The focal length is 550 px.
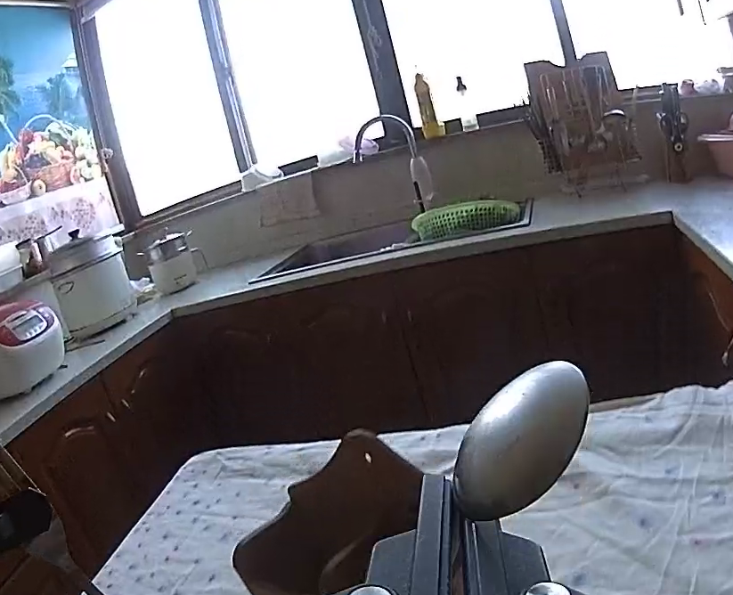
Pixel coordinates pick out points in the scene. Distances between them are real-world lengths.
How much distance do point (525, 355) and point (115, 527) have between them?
1.15 metres

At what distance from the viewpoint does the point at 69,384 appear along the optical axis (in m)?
1.21

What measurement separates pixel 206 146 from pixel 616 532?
7.270ft

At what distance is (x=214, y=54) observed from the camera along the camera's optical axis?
2073 mm

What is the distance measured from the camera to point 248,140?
217.0 centimetres

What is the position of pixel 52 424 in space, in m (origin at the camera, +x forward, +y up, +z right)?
(1.130, -0.276, -0.760)

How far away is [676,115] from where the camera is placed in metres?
1.32

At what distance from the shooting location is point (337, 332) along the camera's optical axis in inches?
57.57

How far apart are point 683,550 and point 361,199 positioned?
5.402 ft

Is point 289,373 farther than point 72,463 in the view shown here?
Yes

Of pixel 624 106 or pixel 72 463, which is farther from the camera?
pixel 624 106

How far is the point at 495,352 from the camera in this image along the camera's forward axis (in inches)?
52.94

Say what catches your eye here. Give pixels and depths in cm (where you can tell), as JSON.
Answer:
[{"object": "sink", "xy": [346, 249]}, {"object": "metal spoon", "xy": [523, 440], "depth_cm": 9.7}, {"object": "wooden utensil holder", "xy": [339, 522], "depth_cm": 31.3}]

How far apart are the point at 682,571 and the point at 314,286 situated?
120.4cm

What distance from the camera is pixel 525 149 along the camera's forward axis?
5.403 feet

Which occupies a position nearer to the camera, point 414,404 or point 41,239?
point 414,404

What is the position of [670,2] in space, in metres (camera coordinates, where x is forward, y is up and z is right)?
(1.397, 0.996, 0.932)

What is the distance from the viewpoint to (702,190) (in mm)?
1215
